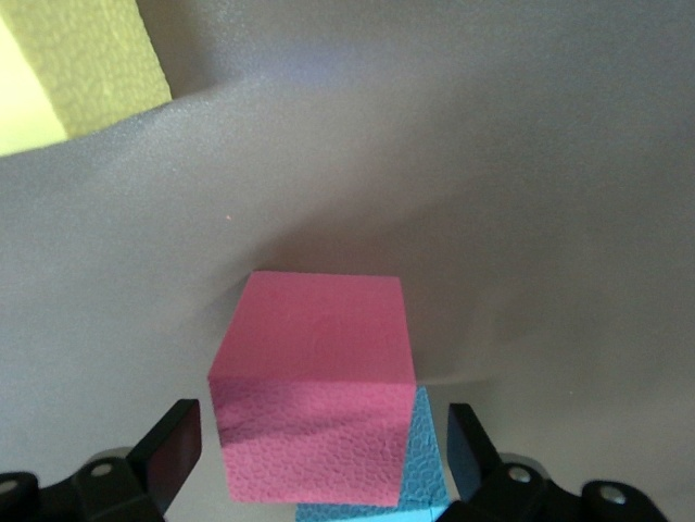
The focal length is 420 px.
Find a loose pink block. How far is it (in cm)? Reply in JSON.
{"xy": [316, 383], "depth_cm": 12.0}
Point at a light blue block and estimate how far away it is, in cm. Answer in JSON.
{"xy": [426, 471], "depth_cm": 16.6}
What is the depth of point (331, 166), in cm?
14.9
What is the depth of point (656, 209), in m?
0.160
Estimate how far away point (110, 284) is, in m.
0.171
